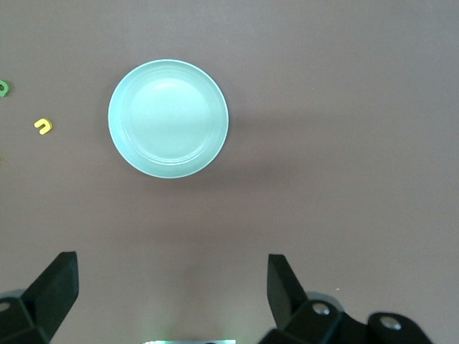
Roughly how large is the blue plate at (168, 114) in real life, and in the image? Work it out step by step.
Real size: about 19.6 cm
Edge pixels: (125, 76), (210, 161)
Apparent size = sqrt((210 - 125)^2 + (161 - 76)^2) = 120 px
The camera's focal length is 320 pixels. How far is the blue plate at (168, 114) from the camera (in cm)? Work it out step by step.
Depth = focal length * real size / apparent size = 320 * 19.6 / 120 = 52.3 cm
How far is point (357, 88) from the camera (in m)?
0.54
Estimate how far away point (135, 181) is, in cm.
57.9
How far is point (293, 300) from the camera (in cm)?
11.3
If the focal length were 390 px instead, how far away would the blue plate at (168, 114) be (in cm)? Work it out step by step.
Depth = focal length * real size / apparent size = 390 * 19.6 / 120 = 63.7 cm
